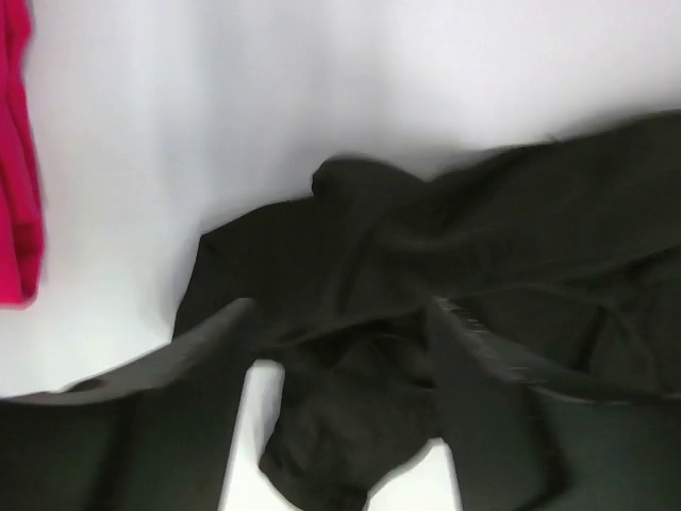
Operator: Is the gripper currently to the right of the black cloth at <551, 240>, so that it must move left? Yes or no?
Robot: No.
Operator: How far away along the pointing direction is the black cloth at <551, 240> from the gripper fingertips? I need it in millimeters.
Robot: 81 millimeters.
